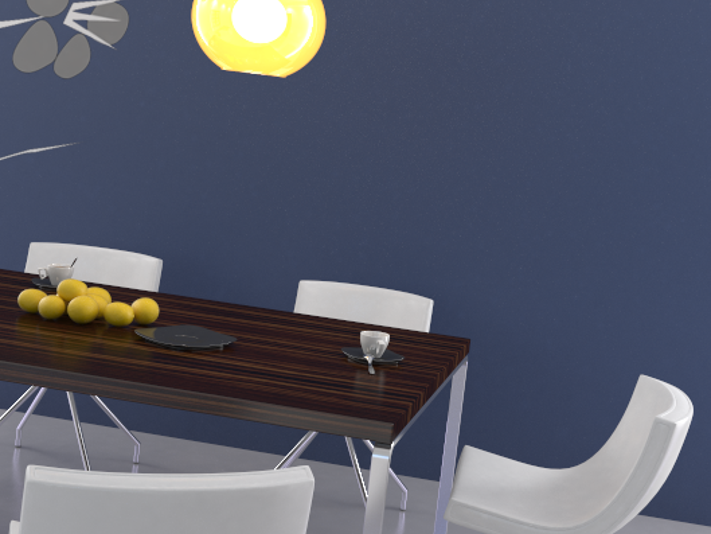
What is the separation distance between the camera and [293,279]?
492 centimetres

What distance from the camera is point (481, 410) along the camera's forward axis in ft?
15.7

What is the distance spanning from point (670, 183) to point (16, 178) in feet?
8.88

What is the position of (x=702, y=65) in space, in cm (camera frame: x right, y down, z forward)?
(132, -77, 442)

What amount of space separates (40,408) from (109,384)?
2536 millimetres

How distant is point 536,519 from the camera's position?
3.09 m

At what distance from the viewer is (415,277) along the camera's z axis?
4.79 meters

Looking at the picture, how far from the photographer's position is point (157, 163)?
501cm

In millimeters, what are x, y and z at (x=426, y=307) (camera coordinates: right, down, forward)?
(260, 146, 4345)

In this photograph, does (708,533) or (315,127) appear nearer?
(708,533)

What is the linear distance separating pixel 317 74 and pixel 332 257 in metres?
0.74

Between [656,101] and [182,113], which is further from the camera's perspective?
[182,113]

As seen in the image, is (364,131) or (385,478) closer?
(385,478)

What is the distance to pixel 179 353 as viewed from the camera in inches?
125

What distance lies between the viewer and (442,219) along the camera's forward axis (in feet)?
15.5

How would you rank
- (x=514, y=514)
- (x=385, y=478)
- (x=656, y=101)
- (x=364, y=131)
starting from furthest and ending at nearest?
(x=364, y=131)
(x=656, y=101)
(x=514, y=514)
(x=385, y=478)

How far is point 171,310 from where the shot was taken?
12.3 feet

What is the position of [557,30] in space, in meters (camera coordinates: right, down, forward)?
(0.78, -0.92, 4.54)

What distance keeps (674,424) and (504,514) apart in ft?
1.59

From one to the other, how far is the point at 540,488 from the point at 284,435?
5.96 ft

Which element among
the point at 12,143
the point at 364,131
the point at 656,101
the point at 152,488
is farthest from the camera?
the point at 12,143

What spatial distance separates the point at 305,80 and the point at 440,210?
2.48 feet

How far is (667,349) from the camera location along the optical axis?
457 centimetres
